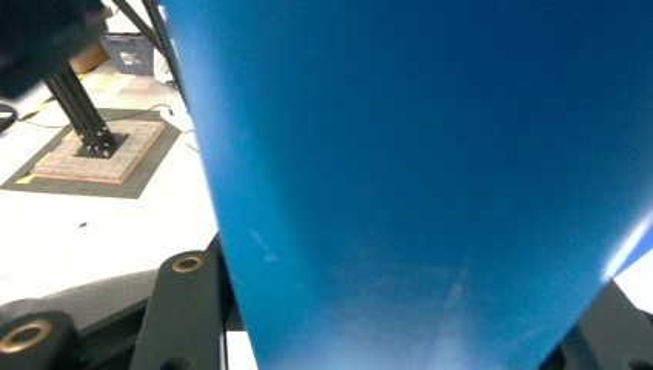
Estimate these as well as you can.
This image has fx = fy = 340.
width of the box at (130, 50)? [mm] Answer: My estimate is 239 mm.
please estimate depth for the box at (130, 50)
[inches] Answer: Somewhere near 76.1 in.
